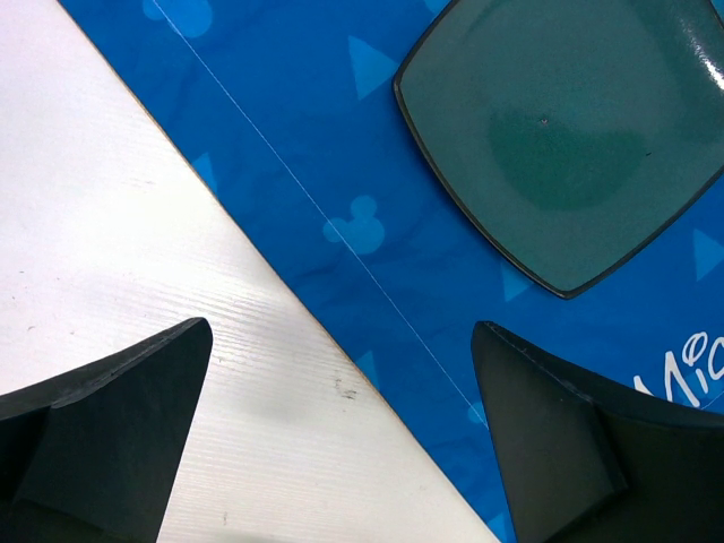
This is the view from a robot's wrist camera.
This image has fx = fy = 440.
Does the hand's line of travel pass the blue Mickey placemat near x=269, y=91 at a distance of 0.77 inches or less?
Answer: No
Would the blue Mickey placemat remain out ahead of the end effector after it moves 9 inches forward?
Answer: No
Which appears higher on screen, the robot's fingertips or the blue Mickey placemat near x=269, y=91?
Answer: The blue Mickey placemat near x=269, y=91
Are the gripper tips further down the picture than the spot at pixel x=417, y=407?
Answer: No
